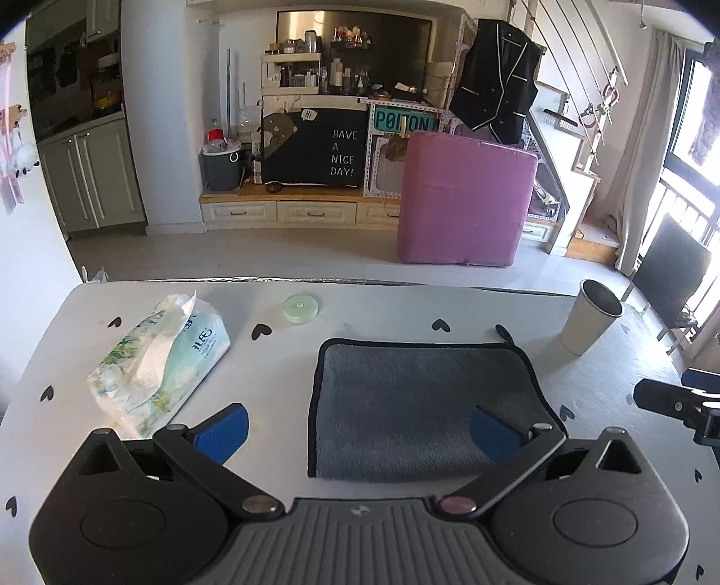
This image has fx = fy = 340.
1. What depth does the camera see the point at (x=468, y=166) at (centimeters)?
152
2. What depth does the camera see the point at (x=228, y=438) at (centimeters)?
12
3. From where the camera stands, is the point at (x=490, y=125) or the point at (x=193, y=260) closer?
point at (x=490, y=125)
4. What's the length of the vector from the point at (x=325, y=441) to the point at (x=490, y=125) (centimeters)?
184
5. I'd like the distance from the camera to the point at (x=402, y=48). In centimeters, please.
155
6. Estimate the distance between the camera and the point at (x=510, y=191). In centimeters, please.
162
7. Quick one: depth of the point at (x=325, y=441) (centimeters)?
32
